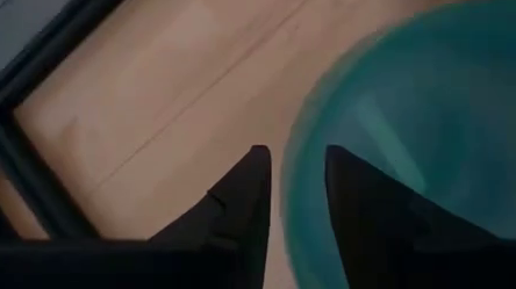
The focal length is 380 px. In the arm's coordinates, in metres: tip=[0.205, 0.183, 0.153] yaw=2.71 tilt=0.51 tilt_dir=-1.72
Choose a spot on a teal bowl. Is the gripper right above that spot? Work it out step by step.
Teal bowl: pixel (470, 99)
Where the gripper would land: (317, 154)
Offset right in the picture ≈ 0.089 m
Offset up in the picture ≈ 0.031 m
Picture right, in the arm's axes = (cos(yaw), sin(yaw)) = (cos(2.71), sin(2.71)) = (-0.908, 0.418)
Picture up, in the arm's axes = (-sin(yaw), cos(yaw)) = (-0.418, -0.908)
Move = offset right × picture right + offset up × picture up = 0.089 × (-0.908, 0.418) + 0.031 × (-0.418, -0.908) = (-0.094, 0.009) m
New position = tip + move = (0.205, 0.183) + (-0.094, 0.009) = (0.111, 0.192) m
Length of the move = √((-0.094)² + 0.009²) = 0.094 m
Lined up (within 0.02 m)? 0.094 ≥ 0.02, so no
